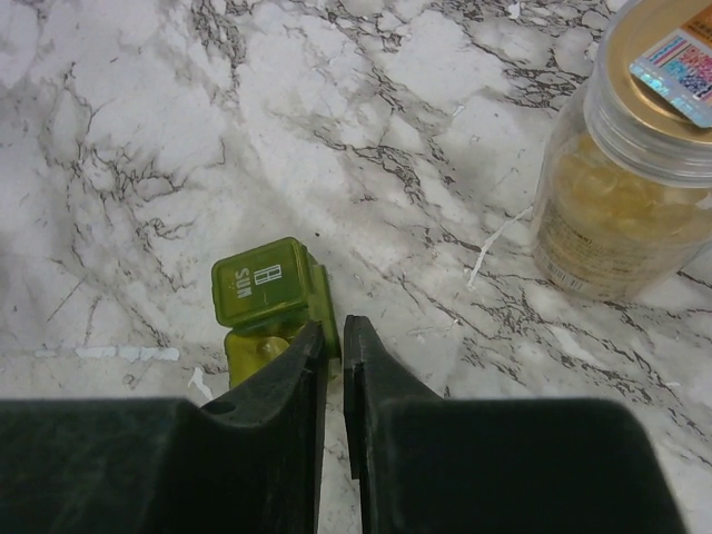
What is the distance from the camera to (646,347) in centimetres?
14.8

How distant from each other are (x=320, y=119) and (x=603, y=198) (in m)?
0.149

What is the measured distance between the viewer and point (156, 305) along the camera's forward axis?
213mm

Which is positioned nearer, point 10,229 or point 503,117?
point 503,117

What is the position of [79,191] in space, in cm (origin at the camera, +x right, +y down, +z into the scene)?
(-16.2, -4.5, 25.2)

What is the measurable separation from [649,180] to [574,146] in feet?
0.066

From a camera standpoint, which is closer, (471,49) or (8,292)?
(471,49)

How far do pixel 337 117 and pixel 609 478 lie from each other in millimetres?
204

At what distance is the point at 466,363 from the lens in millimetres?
164

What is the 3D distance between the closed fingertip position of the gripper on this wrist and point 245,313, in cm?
4.1

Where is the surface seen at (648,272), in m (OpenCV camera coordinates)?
(0.081, 0.001, 0.122)

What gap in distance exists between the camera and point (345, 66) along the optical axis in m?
0.221

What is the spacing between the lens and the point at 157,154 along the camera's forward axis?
242mm

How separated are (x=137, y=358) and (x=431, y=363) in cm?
13.9

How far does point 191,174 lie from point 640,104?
8.13 inches

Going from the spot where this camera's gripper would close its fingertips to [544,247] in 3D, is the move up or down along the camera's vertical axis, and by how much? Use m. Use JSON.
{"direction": "up", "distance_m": 0.025}

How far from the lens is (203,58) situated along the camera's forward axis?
25.3 centimetres

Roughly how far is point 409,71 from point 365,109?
2.8 centimetres

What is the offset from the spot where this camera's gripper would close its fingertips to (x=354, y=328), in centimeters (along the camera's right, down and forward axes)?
(0.6, -0.1, -2.3)

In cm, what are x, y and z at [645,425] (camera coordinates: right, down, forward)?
(9.5, 5.1, 14.2)

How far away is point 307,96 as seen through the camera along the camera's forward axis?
22.2 centimetres

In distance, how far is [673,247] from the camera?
0.348ft

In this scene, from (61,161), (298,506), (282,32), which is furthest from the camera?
(61,161)

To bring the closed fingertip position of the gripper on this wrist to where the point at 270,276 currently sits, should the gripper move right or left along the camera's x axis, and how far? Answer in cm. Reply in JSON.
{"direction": "left", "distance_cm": 2.7}

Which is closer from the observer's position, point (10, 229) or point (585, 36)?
point (585, 36)

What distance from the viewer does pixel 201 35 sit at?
0.259 m

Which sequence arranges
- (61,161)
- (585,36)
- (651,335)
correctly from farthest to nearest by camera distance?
(61,161) > (585,36) > (651,335)
